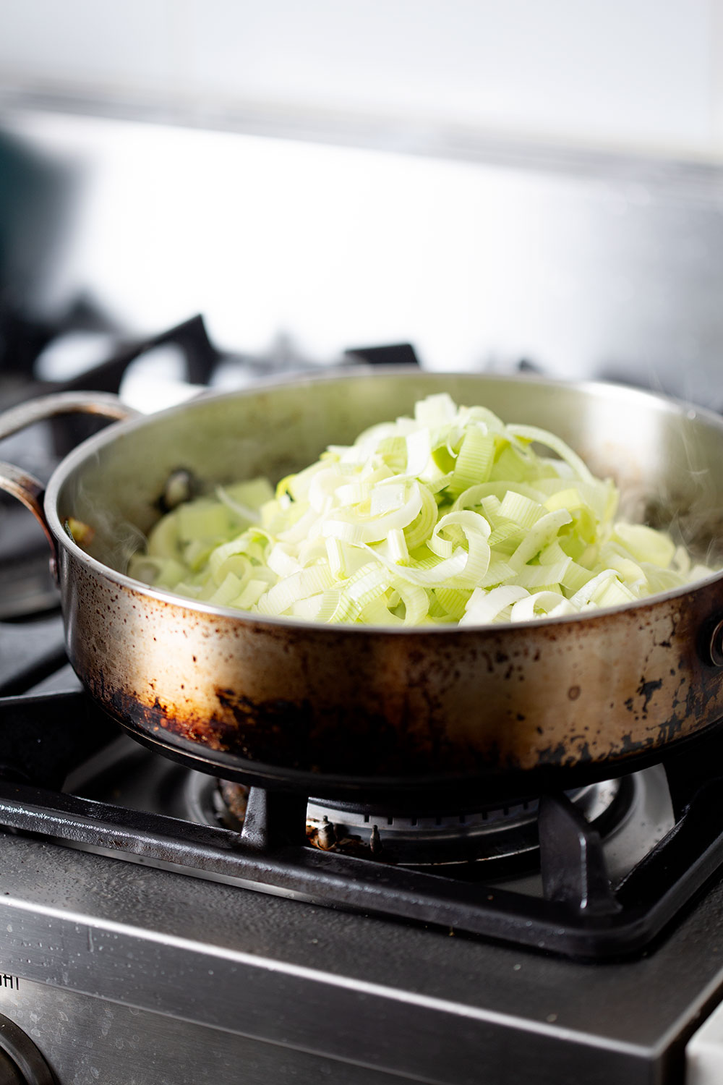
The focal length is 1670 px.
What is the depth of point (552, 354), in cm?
80.7
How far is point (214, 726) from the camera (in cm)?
53.2
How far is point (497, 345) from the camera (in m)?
0.823
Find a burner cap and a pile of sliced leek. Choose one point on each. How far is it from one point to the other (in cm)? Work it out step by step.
Burner cap: pixel (419, 831), depth ~ 59.3 cm
Pile of sliced leek: pixel (418, 534), depth ~ 60.4 cm
Difference across the image ~ 10.5 cm
Depth difference = 60.4 - 59.3 = 1.1 cm
Distance = sqrt(difference across the image**2 + depth difference**2) = sqrt(10.5**2 + 1.1**2) = 10.6 cm
